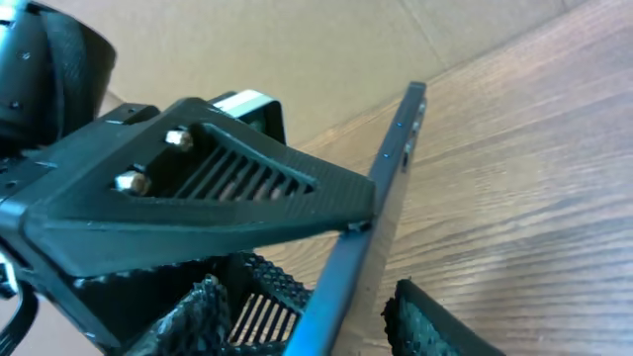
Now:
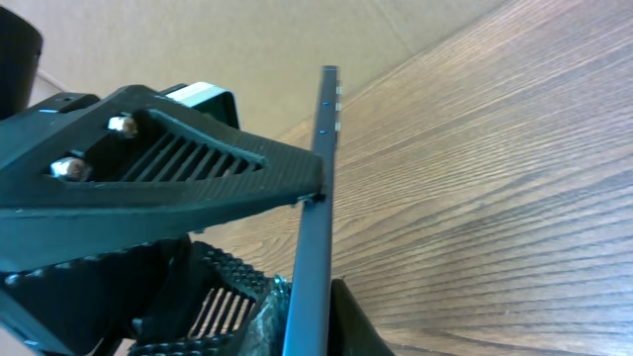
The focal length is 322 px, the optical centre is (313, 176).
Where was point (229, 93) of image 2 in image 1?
[277, 102]
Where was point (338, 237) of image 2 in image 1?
hidden
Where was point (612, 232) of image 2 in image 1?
out of view
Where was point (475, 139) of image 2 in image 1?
[511, 159]
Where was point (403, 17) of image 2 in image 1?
[439, 31]
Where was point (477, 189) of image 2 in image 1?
[511, 210]
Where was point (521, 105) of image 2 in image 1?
[562, 127]
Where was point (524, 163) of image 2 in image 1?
[563, 187]
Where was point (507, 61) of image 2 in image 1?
[548, 82]
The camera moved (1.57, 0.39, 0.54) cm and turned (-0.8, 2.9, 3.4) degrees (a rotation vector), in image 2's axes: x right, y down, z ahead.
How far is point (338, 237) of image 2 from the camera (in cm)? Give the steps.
In image 1: hidden, so can't triangulate
Depth ≈ 38.0 cm
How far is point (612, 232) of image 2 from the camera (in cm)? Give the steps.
In image 1: out of view, so can't triangulate
Depth ≈ 19.9 cm
